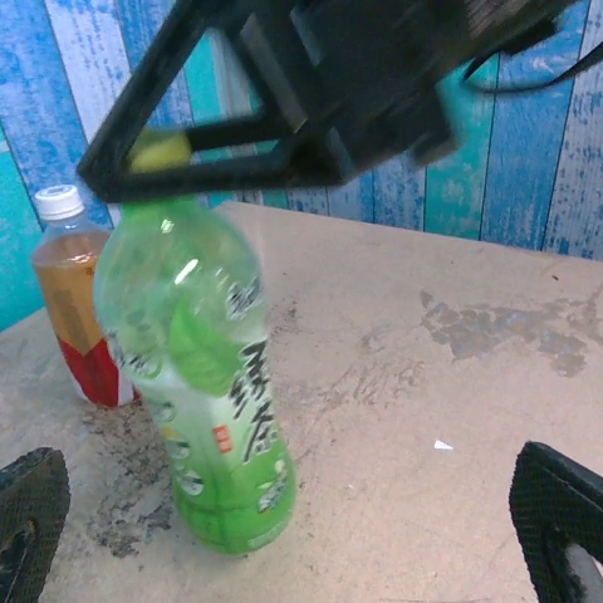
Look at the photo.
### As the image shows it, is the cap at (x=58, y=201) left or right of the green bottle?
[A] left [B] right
A

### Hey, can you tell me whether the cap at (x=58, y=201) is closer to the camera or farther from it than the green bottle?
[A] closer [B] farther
B

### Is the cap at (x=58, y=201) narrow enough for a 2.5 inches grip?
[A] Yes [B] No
A

